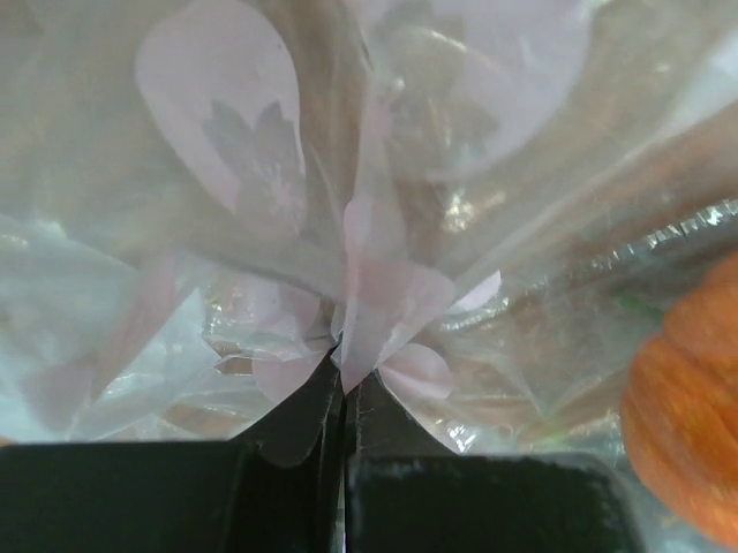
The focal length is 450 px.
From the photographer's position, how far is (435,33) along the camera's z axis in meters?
0.080

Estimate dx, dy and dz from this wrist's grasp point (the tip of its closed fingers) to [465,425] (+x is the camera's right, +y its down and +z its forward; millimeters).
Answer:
(36, 21, -8)

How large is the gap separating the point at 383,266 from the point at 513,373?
0.052 meters

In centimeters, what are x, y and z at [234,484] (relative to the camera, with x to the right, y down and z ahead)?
(-1.0, 1.5, 3.3)

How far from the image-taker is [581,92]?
0.087m

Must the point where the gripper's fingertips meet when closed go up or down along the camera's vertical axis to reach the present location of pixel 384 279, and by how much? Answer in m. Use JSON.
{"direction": "up", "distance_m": 0.025}

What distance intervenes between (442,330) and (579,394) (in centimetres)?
4.5

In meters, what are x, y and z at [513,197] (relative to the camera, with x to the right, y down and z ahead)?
(0.031, -0.019, 0.101)

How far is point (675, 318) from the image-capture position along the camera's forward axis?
0.098m

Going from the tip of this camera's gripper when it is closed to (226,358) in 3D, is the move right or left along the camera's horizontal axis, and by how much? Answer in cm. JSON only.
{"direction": "left", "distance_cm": 3.4}

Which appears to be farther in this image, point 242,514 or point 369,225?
point 369,225

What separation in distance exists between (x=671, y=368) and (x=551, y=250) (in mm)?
36

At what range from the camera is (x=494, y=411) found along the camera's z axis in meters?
0.138

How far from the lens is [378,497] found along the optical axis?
3.1cm

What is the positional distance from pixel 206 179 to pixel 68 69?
1.21 inches

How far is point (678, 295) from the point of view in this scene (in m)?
0.105

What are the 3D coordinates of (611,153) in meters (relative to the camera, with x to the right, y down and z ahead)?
(0.050, -0.027, 0.094)

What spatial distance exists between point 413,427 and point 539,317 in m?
0.055

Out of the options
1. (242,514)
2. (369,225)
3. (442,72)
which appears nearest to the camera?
(242,514)

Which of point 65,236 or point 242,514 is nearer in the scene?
point 242,514

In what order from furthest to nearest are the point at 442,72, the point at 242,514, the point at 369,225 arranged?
the point at 369,225 > the point at 442,72 > the point at 242,514

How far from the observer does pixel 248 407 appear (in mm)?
136

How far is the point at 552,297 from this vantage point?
115 millimetres

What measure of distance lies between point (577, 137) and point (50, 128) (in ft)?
0.354

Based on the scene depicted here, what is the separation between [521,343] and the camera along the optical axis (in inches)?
4.86

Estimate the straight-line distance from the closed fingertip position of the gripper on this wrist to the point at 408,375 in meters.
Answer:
0.029

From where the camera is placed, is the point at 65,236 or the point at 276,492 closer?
the point at 276,492
